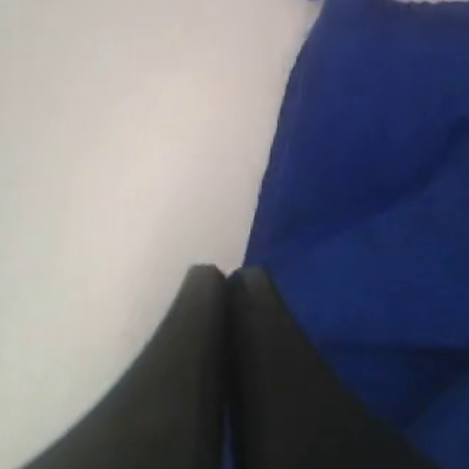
Measured left/right from the fingertips, the blue towel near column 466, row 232 sits 7.4 cm to the right.
Along the gripper's pointing direction, the blue towel lies ahead of the fingertips by 8.7 cm.
